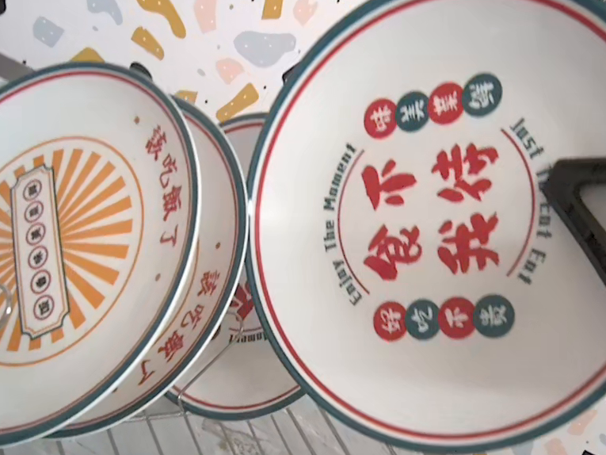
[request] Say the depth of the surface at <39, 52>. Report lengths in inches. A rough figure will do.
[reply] Approximately 19in.
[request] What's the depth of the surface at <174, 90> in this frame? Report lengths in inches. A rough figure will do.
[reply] Roughly 22in from the viewpoint.
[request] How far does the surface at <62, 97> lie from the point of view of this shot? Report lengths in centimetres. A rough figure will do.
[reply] 29cm from the camera.
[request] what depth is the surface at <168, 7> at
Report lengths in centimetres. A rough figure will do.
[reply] 51cm.
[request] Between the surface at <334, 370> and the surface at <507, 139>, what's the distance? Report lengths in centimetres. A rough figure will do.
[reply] Best guess: 13cm.
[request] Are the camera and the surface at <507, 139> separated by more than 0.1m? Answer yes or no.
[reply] Yes
